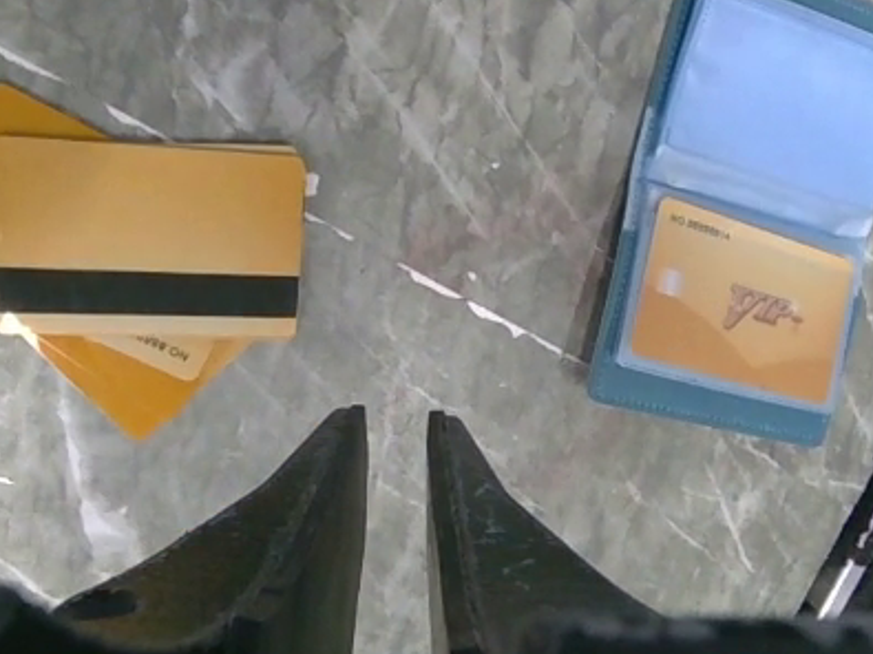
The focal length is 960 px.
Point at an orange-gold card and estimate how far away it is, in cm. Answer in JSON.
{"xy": [745, 294], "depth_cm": 32.9}
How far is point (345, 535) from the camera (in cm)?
11.4
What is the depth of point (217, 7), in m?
0.27
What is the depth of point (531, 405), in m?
0.33
